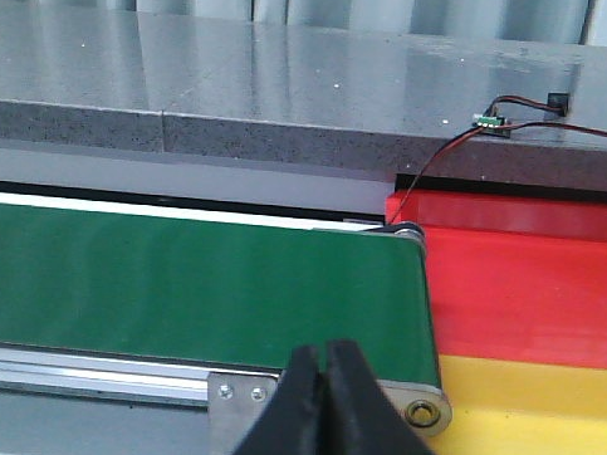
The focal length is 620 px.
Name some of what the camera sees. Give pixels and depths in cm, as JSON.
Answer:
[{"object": "red tray", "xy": [574, 293], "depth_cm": 49.5}, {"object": "green belt", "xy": [161, 288], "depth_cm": 35.3}]

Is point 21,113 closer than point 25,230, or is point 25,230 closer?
point 25,230

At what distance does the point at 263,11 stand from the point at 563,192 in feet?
2.400

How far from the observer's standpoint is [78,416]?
0.357m

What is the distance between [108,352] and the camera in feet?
0.985

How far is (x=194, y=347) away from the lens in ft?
1.003

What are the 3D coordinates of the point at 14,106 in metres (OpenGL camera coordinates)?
(-0.268, 0.113, -0.586)

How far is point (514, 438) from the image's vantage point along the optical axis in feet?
1.155

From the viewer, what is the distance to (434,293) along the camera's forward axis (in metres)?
0.485

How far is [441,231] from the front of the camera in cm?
58.6

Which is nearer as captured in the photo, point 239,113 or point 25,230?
point 25,230

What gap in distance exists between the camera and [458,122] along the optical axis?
1.942 ft

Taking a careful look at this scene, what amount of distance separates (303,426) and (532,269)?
0.485 metres

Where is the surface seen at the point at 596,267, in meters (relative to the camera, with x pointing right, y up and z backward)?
(0.254, -0.034, -0.535)

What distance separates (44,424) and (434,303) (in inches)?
10.89

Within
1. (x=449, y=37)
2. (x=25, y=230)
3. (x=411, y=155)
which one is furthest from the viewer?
(x=449, y=37)

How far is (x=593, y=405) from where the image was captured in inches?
14.41

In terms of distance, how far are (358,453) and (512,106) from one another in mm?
614
